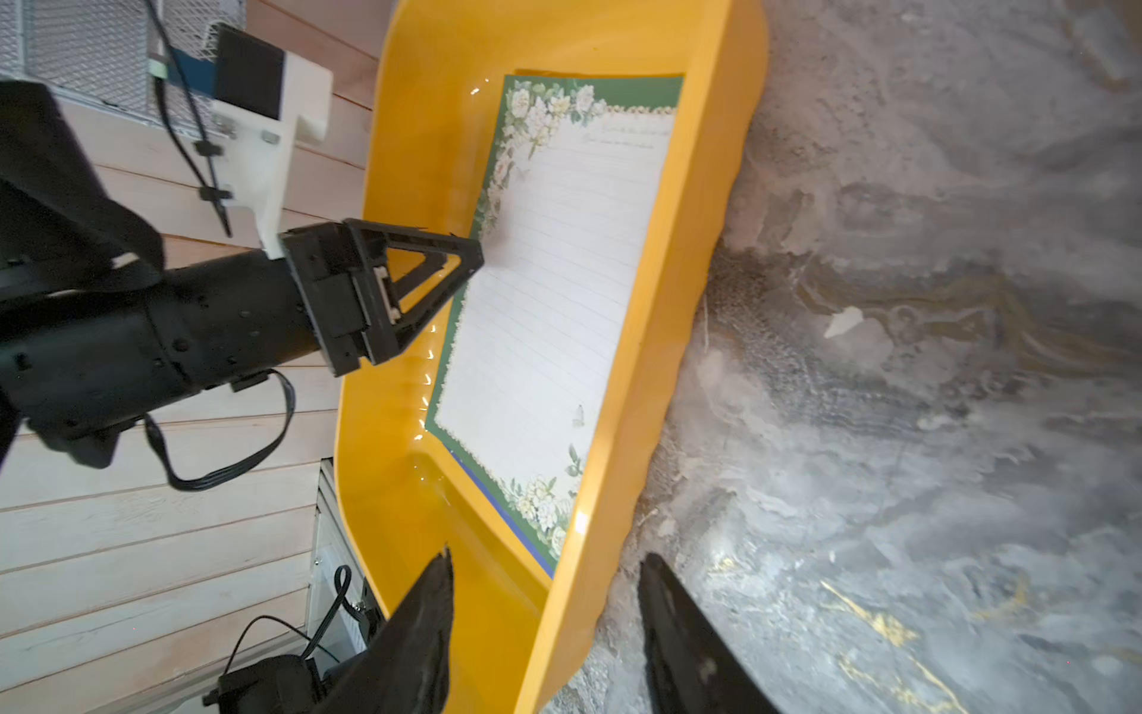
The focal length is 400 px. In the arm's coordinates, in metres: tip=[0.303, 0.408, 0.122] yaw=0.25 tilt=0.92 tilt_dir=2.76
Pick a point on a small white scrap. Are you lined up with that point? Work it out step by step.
Small white scrap: pixel (850, 316)
Where the gripper would land, going straight down: (732, 488)
Offset right in the image ≈ 0.041 m
Offset up in the image ≈ 0.065 m
Image right, in the arm's axes = (cos(yaw), sin(yaw)) = (cos(0.25), sin(0.25)) = (0.969, 0.247)
Image up, in the arm's axes = (-sin(yaw), cos(yaw)) = (-0.247, 0.969)
Move = offset right × image right + offset up × image up = 0.041 × (0.969, 0.247) + 0.065 × (-0.247, 0.969) = (0.024, 0.073) m
Target = tip + move = (0.303, 0.408) + (0.024, 0.073) = (0.327, 0.481) m
Distance to move = √(0.024² + 0.073²) = 0.077 m
Lined up (within 0.02 m)? 0.077 ≥ 0.02, so no
